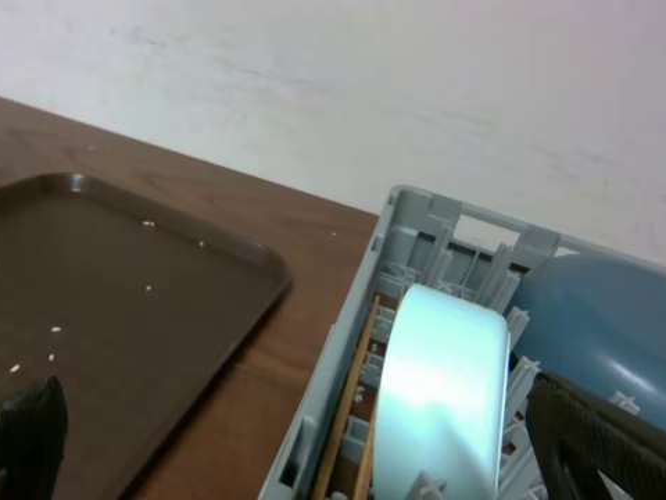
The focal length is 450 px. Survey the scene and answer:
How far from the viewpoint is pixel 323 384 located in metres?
0.201

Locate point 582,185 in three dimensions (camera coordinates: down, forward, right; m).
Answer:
(-0.078, 0.568, 0.301)

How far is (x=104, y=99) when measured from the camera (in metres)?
0.633

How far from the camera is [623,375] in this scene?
29.1 centimetres

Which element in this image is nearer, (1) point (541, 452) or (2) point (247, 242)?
(1) point (541, 452)

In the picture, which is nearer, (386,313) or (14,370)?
(14,370)

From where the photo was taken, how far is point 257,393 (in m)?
0.311

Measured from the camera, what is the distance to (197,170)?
0.612 meters

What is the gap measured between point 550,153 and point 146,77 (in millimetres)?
537

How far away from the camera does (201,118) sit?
0.618 metres

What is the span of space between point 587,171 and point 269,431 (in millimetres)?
486

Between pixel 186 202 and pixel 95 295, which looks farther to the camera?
pixel 186 202

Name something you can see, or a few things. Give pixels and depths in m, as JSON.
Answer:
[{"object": "bowl", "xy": [441, 389], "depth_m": 0.184}, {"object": "pale wall", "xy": [415, 84], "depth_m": 0.551}]

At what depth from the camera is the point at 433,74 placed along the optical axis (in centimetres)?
54.4

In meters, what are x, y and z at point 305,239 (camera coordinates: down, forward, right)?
(-0.012, 0.518, -0.032)

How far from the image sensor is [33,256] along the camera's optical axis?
0.364 m

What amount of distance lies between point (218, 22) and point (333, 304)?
39.4cm

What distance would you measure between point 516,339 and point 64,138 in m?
0.607
